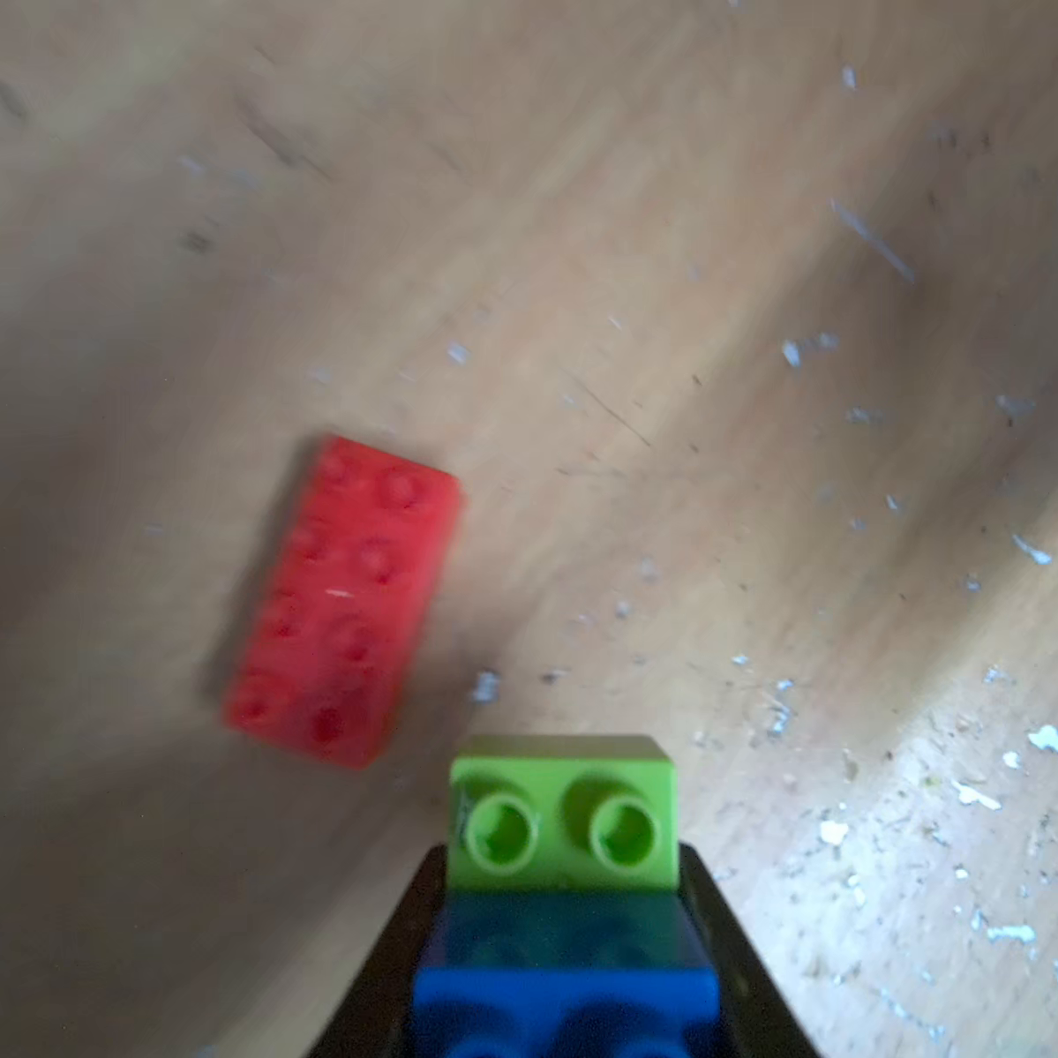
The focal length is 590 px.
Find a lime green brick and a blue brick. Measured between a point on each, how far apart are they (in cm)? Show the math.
Lime green brick: at (561, 803), depth ≈ 8.0 cm
Blue brick: at (550, 976), depth ≈ 6.2 cm
Difference across the image ≈ 1.0 cm
Depth difference = 8.0 − 6.2 = 1.8 cm
Straight-line distance = √(difference across the image² + depth difference²) = √(1.0² + 1.8²) = 2.1 cm
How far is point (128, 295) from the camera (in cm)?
15.4
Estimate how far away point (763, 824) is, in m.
0.143
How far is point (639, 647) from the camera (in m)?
0.148
